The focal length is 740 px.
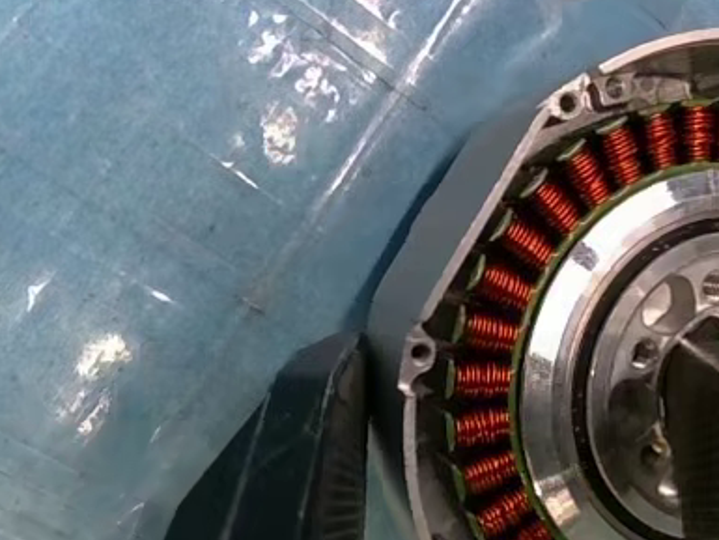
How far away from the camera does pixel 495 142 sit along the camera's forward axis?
0.10m

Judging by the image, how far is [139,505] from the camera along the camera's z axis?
10.3 centimetres

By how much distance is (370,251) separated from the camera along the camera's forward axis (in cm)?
10.8

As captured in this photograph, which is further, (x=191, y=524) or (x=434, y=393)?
(x=434, y=393)

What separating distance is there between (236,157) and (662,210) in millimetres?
58

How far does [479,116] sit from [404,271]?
2.9 centimetres

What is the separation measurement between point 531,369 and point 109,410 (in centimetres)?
5.6

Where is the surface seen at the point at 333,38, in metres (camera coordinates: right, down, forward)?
(-0.004, -0.033, 0.105)

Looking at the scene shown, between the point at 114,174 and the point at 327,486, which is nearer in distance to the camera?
the point at 327,486

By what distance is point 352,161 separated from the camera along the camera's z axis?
0.11 m

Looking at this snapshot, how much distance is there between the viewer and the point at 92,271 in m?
0.10

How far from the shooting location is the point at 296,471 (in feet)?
0.23

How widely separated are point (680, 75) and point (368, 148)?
0.153ft

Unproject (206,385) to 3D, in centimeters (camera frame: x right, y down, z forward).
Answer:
(-2.1, 1.6, 10.4)

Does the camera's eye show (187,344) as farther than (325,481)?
Yes

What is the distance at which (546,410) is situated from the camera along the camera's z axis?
0.308ft

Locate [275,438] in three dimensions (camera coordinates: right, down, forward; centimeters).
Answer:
(-0.9, 1.8, 7.9)

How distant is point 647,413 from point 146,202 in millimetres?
73

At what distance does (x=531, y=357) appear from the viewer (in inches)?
3.67

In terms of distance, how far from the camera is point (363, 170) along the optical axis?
0.351 feet
